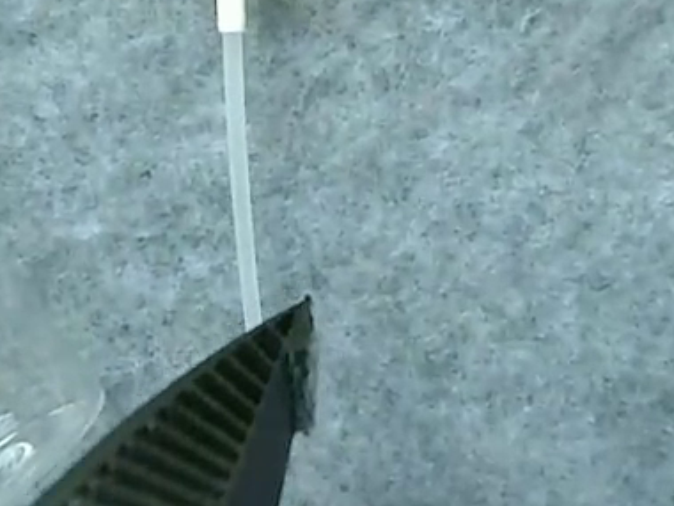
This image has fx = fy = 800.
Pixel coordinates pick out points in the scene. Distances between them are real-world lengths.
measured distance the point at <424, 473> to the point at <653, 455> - 4.1 centimetres
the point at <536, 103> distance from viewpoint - 12.9 centimetres
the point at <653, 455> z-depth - 14.5 centimetres
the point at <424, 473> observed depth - 15.1 centimetres
